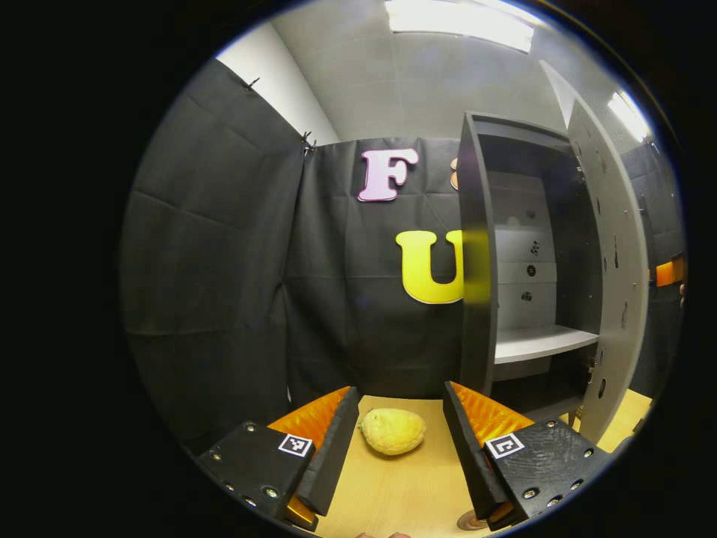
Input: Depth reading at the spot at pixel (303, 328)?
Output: 1.055 metres
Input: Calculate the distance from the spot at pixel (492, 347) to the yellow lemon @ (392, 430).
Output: 0.387 metres
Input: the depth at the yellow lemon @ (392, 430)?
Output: 0.500 metres
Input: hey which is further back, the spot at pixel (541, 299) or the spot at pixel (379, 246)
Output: the spot at pixel (379, 246)
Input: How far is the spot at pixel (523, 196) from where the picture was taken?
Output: 0.696 metres
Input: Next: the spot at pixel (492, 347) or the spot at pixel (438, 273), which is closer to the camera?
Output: the spot at pixel (492, 347)
